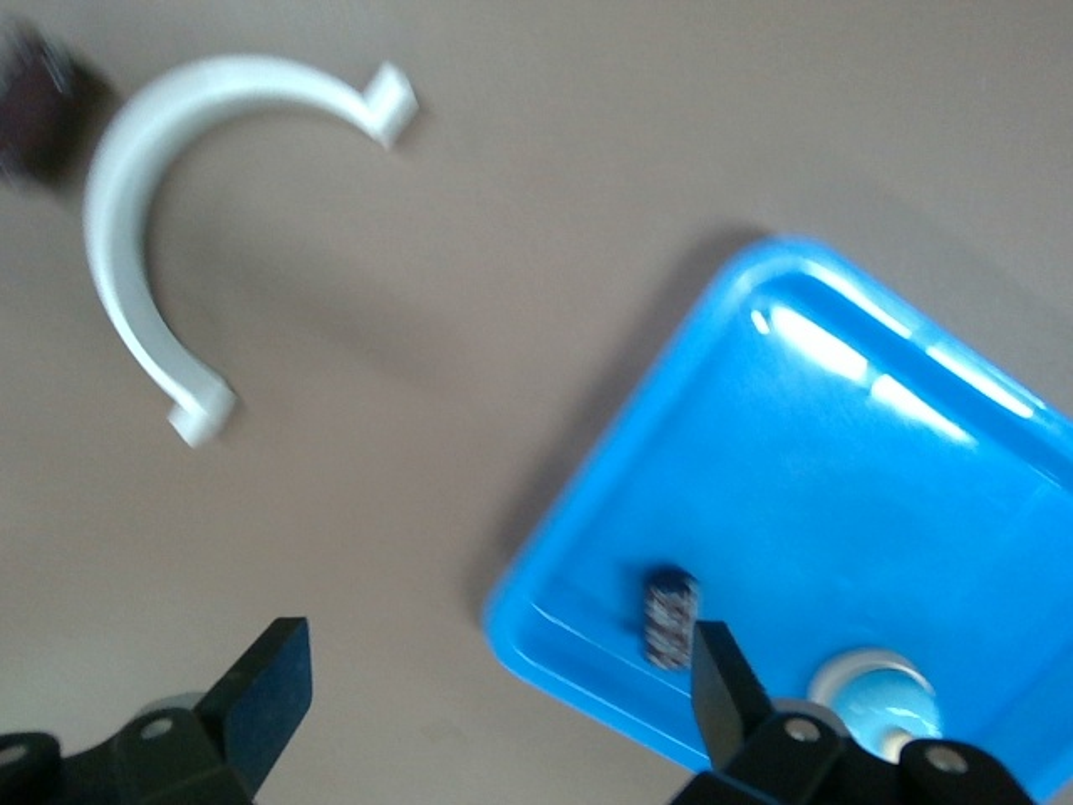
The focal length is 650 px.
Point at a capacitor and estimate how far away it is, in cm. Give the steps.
Location: (669, 616)
Edge pixels: (669, 567), (669, 669)
Apparent size = 669 - 567 = 102 px
True size ≈ 5.3 cm
Depth = focal length · true size / apparent size = 650 · 5.3 / 102 = 33.8 cm
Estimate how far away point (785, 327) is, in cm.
32.1
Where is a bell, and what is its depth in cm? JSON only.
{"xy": [872, 696], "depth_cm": 35.4}
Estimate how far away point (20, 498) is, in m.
0.353
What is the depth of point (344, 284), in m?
0.320
